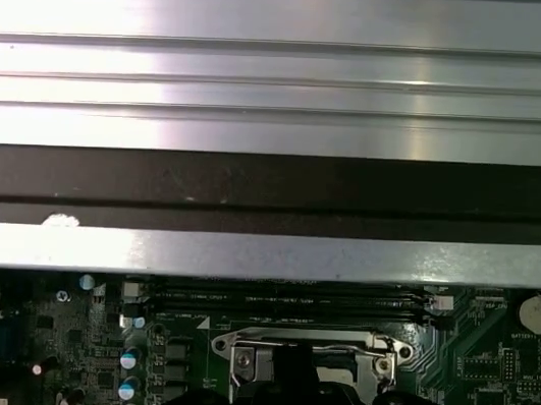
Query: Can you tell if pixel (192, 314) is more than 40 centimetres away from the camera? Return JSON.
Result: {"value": false}
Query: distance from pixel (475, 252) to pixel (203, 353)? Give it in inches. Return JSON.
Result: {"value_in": 6.9}
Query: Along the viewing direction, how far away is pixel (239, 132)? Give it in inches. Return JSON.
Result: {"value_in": 9.4}
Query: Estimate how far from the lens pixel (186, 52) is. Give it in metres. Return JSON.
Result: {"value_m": 0.234}
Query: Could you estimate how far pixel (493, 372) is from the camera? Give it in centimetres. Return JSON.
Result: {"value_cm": 20.8}
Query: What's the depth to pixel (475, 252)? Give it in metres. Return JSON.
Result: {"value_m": 0.061}
